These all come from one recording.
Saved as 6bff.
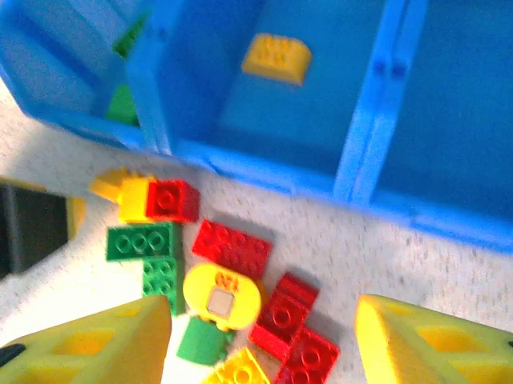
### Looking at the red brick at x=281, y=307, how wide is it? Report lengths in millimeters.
31 mm

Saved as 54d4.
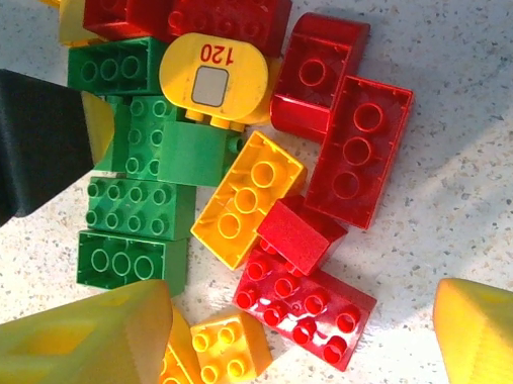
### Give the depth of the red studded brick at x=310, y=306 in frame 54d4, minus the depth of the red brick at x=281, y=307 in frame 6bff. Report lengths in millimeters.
-57 mm

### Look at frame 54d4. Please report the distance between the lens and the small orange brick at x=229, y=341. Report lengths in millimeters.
196 mm

